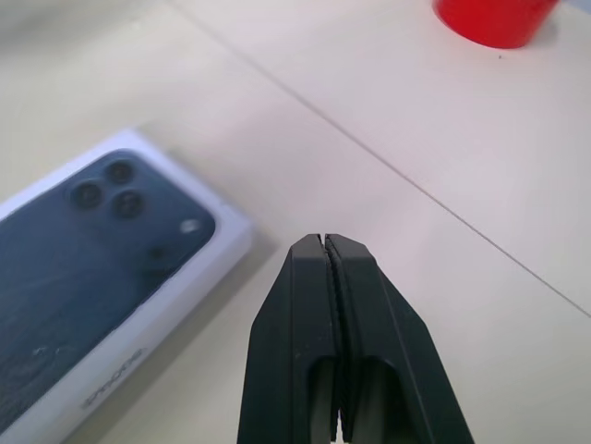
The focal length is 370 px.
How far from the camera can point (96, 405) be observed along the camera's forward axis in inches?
5.60

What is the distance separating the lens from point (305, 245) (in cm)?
8.5

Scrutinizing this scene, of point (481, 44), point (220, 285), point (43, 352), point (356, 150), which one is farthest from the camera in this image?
point (481, 44)

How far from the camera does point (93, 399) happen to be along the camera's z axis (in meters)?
0.14

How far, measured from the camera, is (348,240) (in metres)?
0.09

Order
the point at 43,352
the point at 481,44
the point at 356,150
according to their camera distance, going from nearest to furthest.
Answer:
the point at 43,352 → the point at 356,150 → the point at 481,44

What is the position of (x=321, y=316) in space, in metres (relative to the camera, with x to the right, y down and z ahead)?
(0.005, 0.017, 0.064)

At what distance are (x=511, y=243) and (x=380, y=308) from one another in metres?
0.20

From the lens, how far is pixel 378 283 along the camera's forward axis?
0.231ft

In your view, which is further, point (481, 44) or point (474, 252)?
point (481, 44)

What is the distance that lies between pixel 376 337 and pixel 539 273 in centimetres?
20.6

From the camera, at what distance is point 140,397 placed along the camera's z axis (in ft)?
0.49

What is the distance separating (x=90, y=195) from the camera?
0.17 metres

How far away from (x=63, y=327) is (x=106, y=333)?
16 millimetres

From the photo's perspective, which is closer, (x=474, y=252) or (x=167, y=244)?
(x=167, y=244)

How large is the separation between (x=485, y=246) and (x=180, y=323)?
182mm

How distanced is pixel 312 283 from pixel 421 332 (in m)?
0.02

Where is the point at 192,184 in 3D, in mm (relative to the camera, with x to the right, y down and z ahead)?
(-48, -18, 177)

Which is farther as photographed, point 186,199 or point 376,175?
point 376,175

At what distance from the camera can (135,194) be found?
0.555 ft

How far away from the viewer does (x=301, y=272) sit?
73 mm

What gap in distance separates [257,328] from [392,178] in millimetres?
198

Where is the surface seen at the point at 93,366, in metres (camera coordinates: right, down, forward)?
(-0.071, 0.052, 0.129)
